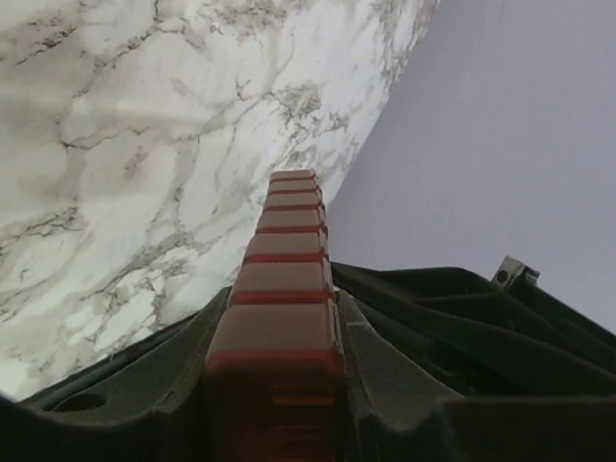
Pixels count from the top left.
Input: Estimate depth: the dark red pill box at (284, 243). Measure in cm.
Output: Estimated at 13.7 cm.
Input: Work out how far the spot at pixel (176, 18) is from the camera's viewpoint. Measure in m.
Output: It's 0.222 m away.
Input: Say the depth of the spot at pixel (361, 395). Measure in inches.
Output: The camera is 3.1 in from the spot at pixel (361, 395).
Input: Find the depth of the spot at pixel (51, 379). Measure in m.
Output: I'd say 0.297 m.
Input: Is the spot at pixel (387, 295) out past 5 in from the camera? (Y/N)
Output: Y
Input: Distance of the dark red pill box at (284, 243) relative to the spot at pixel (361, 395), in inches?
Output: They're about 2.5 in apart.
